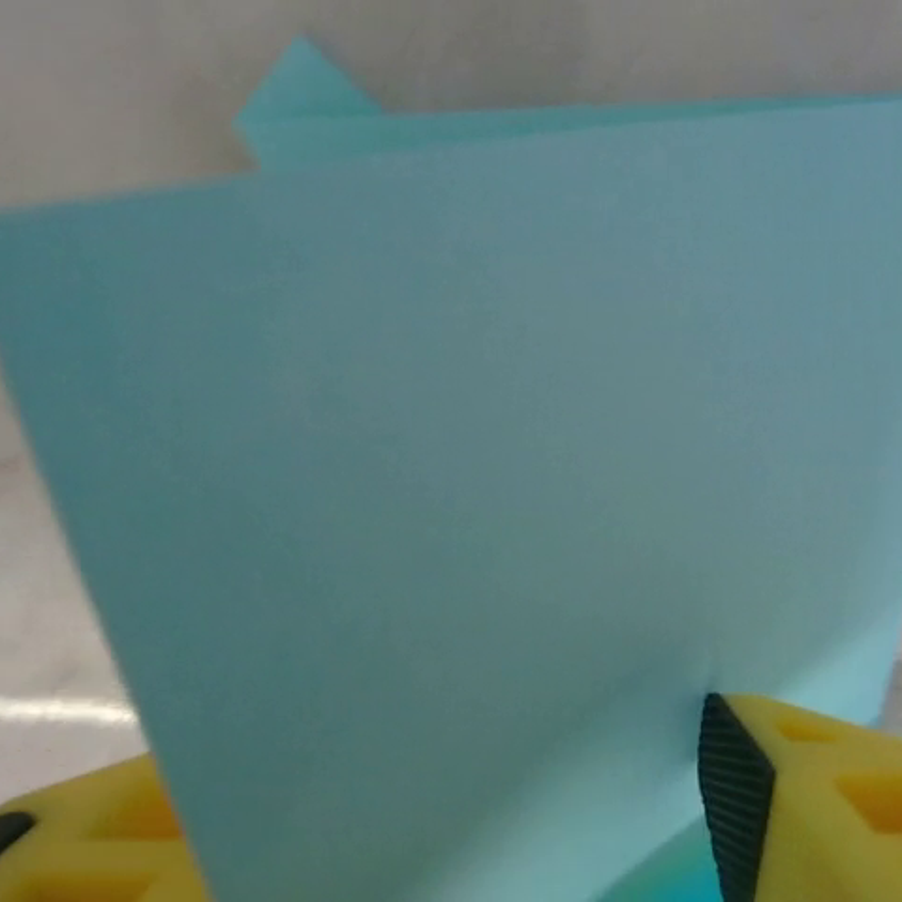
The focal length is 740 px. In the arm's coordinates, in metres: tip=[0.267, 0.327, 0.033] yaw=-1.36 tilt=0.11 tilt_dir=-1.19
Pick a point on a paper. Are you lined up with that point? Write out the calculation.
Paper: pixel (459, 455)
Spot straight below the gripper: (534, 732)
Offset right in the picture ≈ -0.008 m
Offset up in the picture ≈ 0.045 m
Picture right, in the arm's axes = (cos(yaw), sin(yaw)) = (cos(-1.36), sin(-1.36)) = (0.209, -0.978)
Picture up, in the arm's axes = (-sin(yaw), cos(yaw)) = (0.978, 0.209)
Move = offset right × picture right + offset up × picture up = -0.008 × (0.209, -0.978) + 0.045 × (0.978, 0.209) = (0.042, 0.017) m
Goal = tip + move = (0.267, 0.327) + (0.042, 0.017) = (0.309, 0.344) m
Distance to move = √(0.042² + 0.017²) = 0.045 m
Lined up (within 0.02 m)? 0.045 ≥ 0.02, so no
